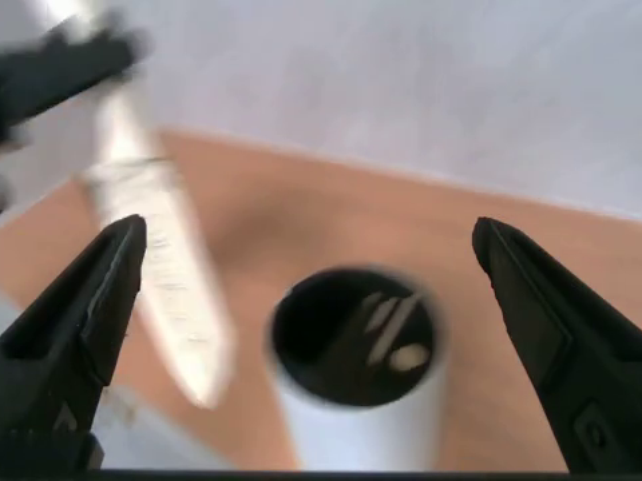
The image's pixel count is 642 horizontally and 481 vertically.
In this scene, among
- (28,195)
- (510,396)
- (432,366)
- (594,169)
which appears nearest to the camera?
(432,366)

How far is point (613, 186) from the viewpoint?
699 mm

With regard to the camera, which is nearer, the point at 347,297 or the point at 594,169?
the point at 347,297

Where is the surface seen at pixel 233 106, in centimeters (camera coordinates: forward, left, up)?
(98.3, 20.2, 30.8)

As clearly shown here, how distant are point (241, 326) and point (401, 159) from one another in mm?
444

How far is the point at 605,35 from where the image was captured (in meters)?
0.584

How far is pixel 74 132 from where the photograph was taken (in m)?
1.019

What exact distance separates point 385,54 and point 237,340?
519 mm

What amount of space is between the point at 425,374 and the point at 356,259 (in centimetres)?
38.8

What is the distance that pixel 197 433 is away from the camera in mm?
530

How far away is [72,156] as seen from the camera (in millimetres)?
1030

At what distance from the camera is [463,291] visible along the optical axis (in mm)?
646

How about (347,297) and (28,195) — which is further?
(28,195)

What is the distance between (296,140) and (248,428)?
620 millimetres

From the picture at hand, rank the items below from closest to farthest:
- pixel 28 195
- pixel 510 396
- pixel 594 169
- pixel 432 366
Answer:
pixel 432 366 < pixel 510 396 < pixel 594 169 < pixel 28 195

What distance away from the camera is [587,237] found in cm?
69.4

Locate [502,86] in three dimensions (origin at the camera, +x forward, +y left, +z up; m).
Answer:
(0.681, -0.270, 0.233)

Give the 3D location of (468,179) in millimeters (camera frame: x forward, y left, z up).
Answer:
(813, -263, 110)

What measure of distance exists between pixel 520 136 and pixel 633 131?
14.0 centimetres

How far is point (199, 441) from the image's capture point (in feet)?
1.708

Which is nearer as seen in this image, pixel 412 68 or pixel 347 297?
pixel 347 297

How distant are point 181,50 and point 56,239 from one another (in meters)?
0.503

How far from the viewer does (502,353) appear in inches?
22.24
